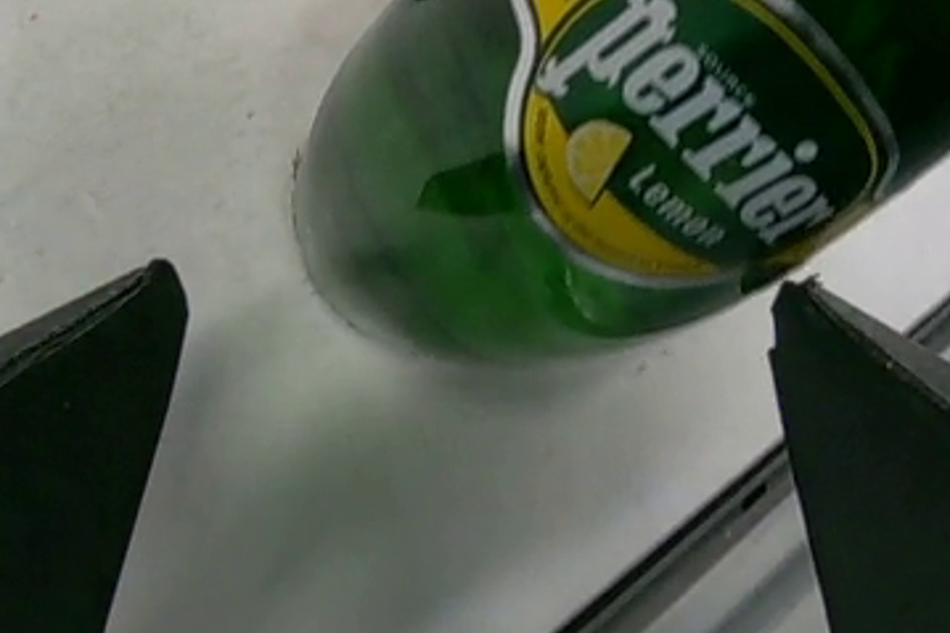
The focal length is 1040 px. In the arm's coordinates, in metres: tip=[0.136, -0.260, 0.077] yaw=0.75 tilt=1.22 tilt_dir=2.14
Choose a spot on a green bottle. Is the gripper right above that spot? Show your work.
Green bottle: pixel (705, 48)
Where the gripper would land: (473, 299)
Error right in the picture ≈ 0.000 m
Error up in the picture ≈ 0.016 m
Picture right, in the arm's axes = (cos(yaw), sin(yaw)) = (cos(0.75), sin(0.75)) = (0.732, 0.682)
Picture up, in the arm's axes = (-sin(yaw), cos(yaw)) = (-0.682, 0.732)
Move = error right × picture right + error up × picture up = 0.000 × (0.732, 0.682) + 0.016 × (-0.682, 0.732) = (-0.011, 0.012) m
Goal = tip + move = (0.136, -0.260) + (-0.011, 0.012) = (0.125, -0.248) m
Length of the move = √((-0.011)² + 0.012²) = 0.016 m
Lined up (within 0.02 m)? 0.016 < 0.02, so yes
